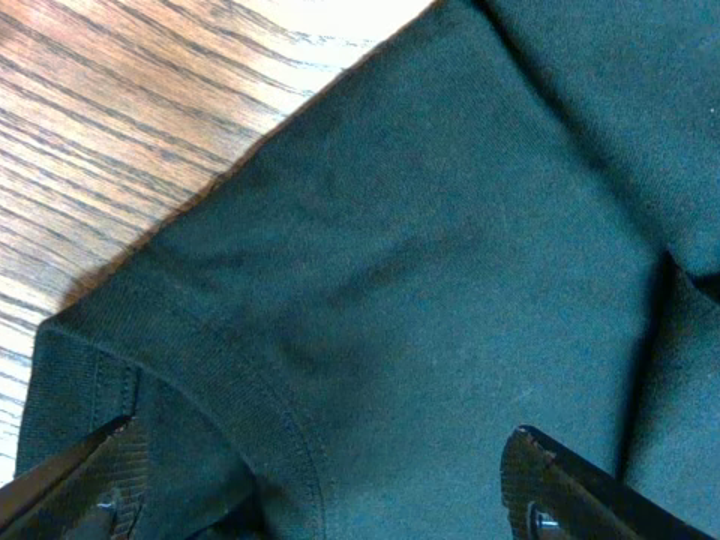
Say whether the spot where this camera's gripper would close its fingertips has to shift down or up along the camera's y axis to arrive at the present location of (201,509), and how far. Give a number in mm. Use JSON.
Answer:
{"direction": "down", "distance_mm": 40}

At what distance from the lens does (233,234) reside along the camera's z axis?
132mm

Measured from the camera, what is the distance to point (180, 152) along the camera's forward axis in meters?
0.126

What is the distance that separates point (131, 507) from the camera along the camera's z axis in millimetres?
88

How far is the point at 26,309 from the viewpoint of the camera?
0.415 feet

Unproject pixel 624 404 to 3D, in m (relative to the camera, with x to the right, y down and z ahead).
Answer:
(0.093, 0.047, 0.176)

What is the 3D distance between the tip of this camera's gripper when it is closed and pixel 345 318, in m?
0.055

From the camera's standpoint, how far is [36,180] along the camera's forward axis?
12.1 cm

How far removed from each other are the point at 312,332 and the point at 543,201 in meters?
0.081

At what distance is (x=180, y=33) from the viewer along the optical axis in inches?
4.75

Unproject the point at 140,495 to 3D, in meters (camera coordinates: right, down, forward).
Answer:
(-0.044, 0.045, 0.094)

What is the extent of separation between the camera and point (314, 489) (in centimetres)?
15.0

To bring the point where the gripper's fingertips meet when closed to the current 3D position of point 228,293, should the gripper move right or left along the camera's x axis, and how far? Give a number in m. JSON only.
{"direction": "left", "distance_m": 0.030}

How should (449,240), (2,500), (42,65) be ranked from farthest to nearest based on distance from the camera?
(449,240)
(42,65)
(2,500)

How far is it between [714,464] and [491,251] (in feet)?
0.394

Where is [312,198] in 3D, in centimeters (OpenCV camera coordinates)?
(-1.3, -2.0, 13.3)

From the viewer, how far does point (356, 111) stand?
133 mm

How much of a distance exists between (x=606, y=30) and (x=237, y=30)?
0.102m

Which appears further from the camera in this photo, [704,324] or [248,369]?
[704,324]

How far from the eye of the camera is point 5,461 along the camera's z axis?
5.26 inches

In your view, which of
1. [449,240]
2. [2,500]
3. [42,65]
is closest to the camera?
[2,500]

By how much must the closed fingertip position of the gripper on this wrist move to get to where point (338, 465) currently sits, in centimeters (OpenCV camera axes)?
(0.0, 2.7, 5.7)

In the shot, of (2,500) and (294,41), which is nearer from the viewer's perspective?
(2,500)

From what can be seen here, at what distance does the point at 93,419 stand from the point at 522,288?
0.133 meters

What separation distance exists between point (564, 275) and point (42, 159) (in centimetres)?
15.6

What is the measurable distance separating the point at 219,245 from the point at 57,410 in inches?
2.51

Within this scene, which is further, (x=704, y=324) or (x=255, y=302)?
(x=704, y=324)
